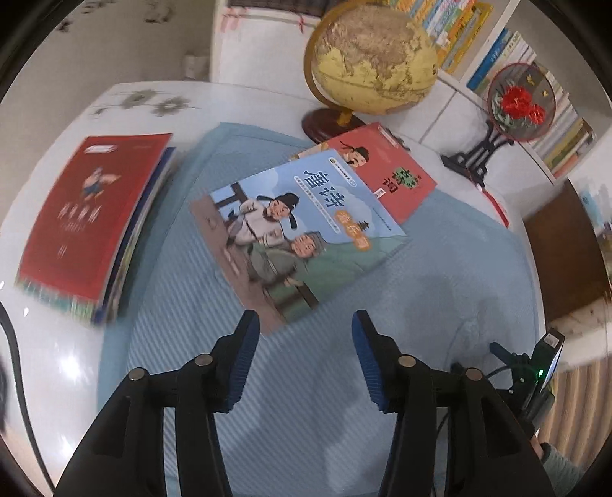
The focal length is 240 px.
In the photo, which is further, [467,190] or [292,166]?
[467,190]

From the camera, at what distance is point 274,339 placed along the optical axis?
0.675 ft

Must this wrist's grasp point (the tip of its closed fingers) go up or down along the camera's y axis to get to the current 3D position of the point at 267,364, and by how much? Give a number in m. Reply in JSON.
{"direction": "down", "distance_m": 0.064}

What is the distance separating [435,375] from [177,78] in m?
0.655

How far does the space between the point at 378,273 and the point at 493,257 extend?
29.9 cm

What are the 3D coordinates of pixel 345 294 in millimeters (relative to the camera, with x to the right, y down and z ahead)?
(44, 41, 242)

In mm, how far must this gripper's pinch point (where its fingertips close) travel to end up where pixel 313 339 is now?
96

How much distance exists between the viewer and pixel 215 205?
0.243 meters

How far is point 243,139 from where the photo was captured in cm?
31.0

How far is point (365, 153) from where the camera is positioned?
34.3cm

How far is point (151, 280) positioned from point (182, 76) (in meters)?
0.492

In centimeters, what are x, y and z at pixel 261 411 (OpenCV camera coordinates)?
(-3.7, 14.0, 17.5)

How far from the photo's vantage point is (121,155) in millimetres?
210

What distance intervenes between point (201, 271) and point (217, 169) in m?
0.138

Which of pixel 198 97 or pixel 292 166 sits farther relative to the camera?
pixel 198 97

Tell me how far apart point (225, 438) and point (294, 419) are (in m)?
0.067

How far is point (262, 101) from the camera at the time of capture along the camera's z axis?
1.263ft

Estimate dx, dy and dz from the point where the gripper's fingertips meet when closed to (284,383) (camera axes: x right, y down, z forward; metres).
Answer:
(-0.017, 0.082, 0.060)

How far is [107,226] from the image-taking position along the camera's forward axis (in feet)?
0.565

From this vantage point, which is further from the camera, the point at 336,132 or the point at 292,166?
the point at 336,132

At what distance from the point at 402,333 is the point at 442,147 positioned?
463 millimetres

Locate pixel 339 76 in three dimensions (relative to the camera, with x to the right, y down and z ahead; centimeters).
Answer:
(4.4, -22.1, 22.7)

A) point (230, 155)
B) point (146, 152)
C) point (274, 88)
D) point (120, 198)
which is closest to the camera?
point (120, 198)

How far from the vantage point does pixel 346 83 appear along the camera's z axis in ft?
0.762

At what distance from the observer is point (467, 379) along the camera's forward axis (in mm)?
61

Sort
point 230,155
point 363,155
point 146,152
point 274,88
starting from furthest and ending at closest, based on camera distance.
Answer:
point 274,88 → point 363,155 → point 230,155 → point 146,152

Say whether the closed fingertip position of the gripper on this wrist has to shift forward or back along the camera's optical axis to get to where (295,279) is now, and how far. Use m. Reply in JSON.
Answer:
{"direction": "forward", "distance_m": 0.100}
